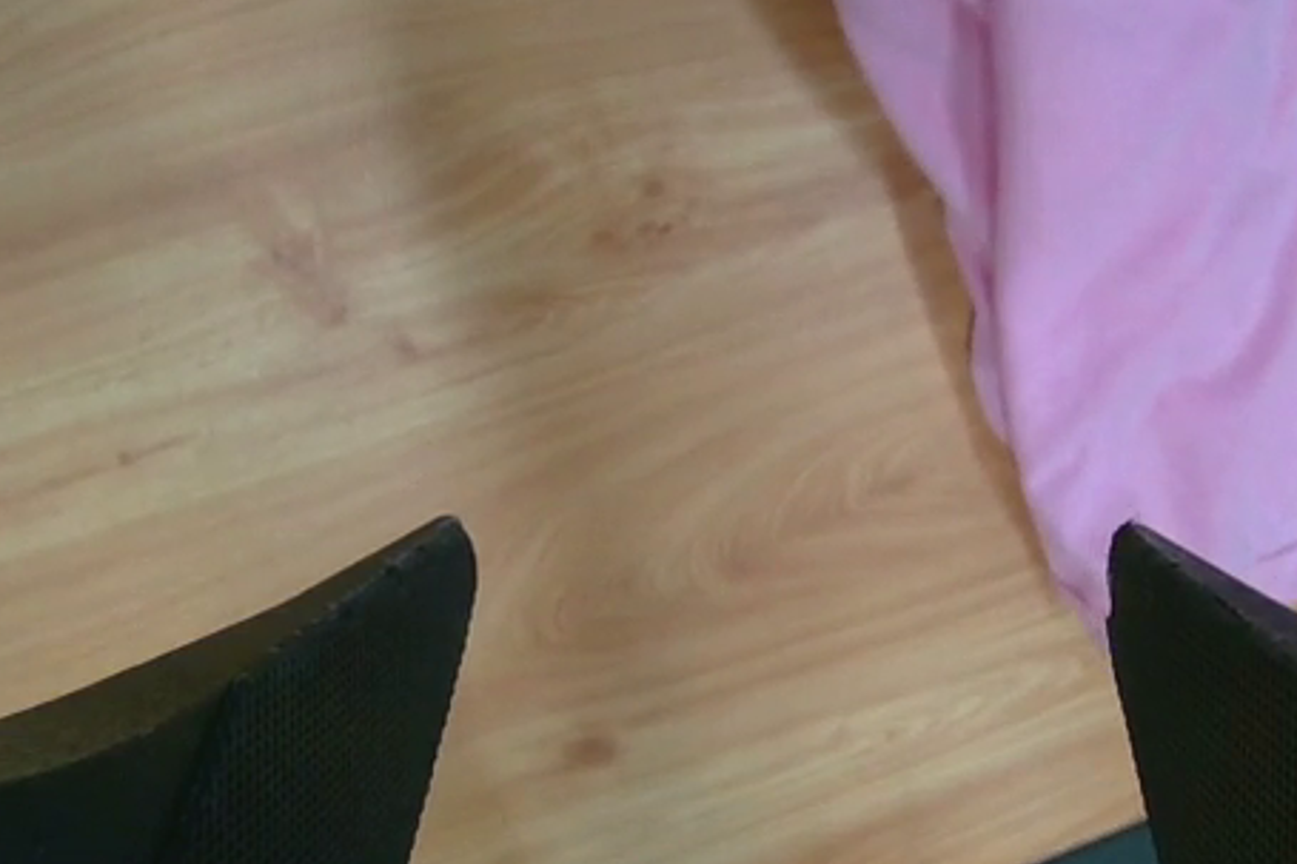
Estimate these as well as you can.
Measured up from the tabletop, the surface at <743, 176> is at 0.0 inches.
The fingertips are 6.6 inches off the tabletop.
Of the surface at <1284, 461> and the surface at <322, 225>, the surface at <1284, 461> is higher.
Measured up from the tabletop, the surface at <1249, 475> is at 0.9 inches.
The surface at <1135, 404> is 1.2 inches above the tabletop.
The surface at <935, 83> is 1.7 inches above the tabletop.
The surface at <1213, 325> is 1.4 inches above the tabletop.
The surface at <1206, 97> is 1.8 inches above the tabletop.
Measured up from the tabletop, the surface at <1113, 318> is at 1.6 inches.
